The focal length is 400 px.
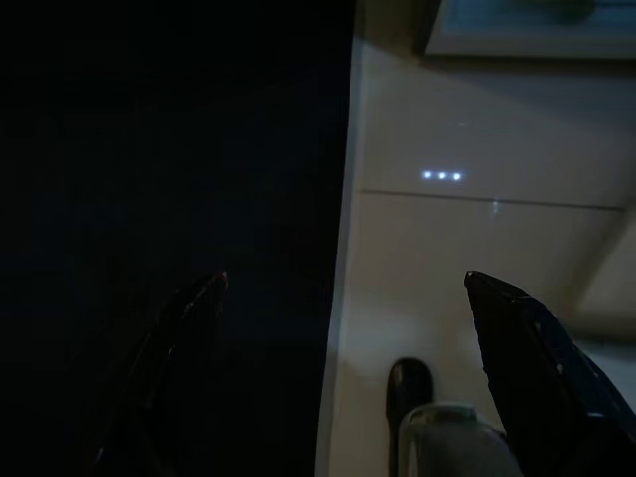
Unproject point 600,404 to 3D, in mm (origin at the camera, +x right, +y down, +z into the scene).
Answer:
(46, 27, 65)

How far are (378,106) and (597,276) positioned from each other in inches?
18.24

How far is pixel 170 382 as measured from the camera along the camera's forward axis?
7.3 centimetres

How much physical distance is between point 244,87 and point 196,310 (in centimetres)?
75.6

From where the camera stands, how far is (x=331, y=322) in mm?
650

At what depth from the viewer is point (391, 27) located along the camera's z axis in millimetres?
747

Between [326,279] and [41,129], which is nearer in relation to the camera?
[326,279]

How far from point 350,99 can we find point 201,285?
69.0cm

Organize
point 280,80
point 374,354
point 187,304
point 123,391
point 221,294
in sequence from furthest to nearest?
point 280,80, point 374,354, point 221,294, point 187,304, point 123,391

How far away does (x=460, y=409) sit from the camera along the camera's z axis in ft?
1.052

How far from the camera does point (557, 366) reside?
7.2cm

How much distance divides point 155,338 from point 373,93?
0.720 metres

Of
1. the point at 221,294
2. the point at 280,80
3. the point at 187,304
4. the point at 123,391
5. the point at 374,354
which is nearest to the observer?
the point at 123,391

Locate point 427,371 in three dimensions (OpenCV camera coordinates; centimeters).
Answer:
(17.0, 20.9, 62.5)

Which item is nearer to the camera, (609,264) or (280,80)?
(609,264)

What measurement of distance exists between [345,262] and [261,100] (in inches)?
13.83

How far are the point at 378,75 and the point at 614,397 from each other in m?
0.746

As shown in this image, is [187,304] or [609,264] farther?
[609,264]

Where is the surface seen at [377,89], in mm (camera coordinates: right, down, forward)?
(105, -274, 727)

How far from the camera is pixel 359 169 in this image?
27.55 inches

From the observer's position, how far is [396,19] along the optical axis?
749mm

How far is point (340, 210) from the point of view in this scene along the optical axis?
2.249 feet

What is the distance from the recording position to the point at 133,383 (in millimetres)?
69
